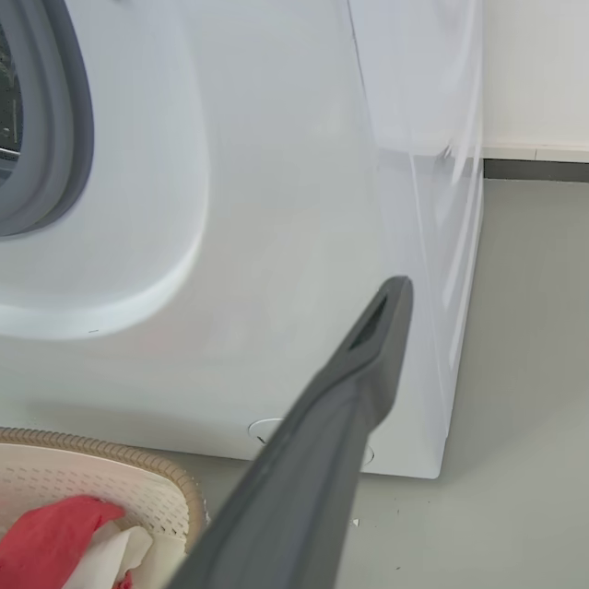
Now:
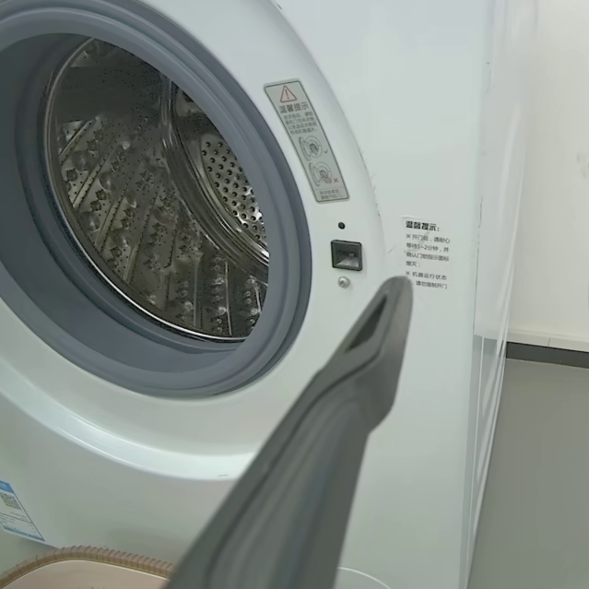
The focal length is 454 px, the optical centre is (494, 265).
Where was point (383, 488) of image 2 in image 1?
[300, 330]
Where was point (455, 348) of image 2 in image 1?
[333, 92]
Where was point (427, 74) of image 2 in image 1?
out of view
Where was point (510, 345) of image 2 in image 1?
[488, 162]
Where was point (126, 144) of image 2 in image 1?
out of view
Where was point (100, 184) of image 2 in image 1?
out of view
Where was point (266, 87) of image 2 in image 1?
out of view
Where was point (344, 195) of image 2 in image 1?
out of view
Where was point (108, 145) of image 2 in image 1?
out of view
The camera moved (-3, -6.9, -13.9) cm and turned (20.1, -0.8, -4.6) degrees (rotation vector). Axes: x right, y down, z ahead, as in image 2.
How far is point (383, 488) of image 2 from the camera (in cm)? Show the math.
In image 1: (300, 330)
Lens distortion: small
Corrected for the turn = (300, 330) rotated by (-20.1, 0.8, 4.6) degrees = (274, 489)
Parallax in x = 274 - 383 = -109 px
Pixels from centre = 274 - 494 = -220 px
Depth = (focal length * move right - pixels from centre * move ahead) / parallax = (454 * (-3) - (-220) * (-13.9)) / (-109) = (-1362 - 3058) / (-109) = -4420 / (-109) = 40.6 cm
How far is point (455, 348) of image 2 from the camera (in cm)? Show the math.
In image 1: (333, 92)
Lens distortion: small
Corrected for the turn = (333, 92) rotated by (-20.1, 0.8, 4.6) degrees = (358, 248)
Parallax in y = 248 - 348 = -100 px
Pixels from centre = 248 - 265 = -17 px
Depth = (focal length * move down - pixels from centre * move ahead) / parallax = (454 * (-6.9) - (-17) * (-13.9)) / (-100) = (-3132.6 - 236.3) / (-100) = -3368.9 / (-100) = 33.7 cm
